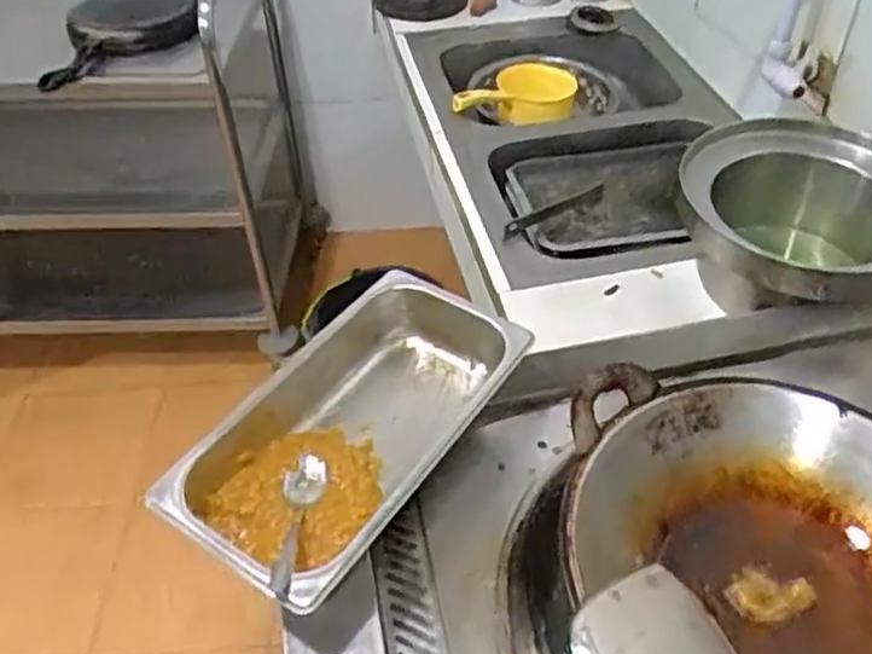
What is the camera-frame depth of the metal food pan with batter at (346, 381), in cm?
75.0
